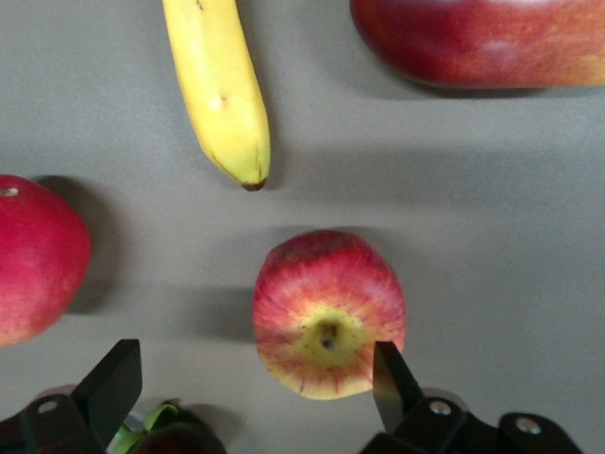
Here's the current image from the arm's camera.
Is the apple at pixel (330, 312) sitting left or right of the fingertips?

right

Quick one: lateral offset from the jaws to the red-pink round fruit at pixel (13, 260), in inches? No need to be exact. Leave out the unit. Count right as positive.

-4

